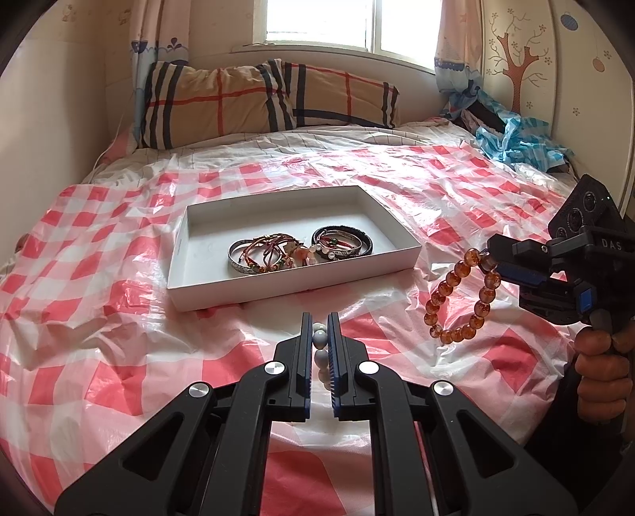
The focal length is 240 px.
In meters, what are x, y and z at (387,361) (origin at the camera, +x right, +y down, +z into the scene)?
(0.059, 0.084, 0.180)

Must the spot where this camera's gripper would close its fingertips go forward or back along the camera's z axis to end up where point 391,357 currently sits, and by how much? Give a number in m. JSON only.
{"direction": "forward", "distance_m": 0.054}

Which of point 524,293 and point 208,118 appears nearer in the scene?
point 524,293

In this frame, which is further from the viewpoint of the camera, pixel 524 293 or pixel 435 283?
pixel 435 283

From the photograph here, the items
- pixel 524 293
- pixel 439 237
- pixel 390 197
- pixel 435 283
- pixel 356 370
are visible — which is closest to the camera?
pixel 356 370

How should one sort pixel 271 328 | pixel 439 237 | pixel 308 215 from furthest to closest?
pixel 308 215
pixel 439 237
pixel 271 328

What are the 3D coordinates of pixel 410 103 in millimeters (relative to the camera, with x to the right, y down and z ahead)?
(538, -881, 1116)

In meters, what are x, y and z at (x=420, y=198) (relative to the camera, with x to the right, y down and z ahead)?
(0.193, -0.109, 0.412)

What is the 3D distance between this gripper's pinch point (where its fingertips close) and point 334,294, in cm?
12.6

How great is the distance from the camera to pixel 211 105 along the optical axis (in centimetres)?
73.5

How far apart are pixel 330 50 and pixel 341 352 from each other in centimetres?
132.3

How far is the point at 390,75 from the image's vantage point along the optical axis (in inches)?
39.95

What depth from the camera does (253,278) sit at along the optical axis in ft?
0.74

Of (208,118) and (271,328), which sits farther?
(208,118)

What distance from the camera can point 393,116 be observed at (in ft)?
3.49

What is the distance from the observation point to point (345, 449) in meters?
0.11

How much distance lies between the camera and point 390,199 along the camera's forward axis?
1.382 feet

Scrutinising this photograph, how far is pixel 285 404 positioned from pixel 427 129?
1.31m

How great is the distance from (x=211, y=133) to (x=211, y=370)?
892 millimetres

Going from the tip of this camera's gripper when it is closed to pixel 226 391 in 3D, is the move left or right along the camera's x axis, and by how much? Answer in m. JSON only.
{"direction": "left", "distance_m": 0.031}

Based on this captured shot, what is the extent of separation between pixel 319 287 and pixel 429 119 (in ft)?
4.55

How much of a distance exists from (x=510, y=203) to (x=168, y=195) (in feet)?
2.70

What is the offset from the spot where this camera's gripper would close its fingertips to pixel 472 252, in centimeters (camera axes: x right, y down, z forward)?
(10.1, -3.8, 0.3)

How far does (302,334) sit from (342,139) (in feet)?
2.77

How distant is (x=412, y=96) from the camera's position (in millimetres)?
1102

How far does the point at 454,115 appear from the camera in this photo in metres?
1.15

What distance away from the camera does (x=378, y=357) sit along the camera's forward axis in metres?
0.19
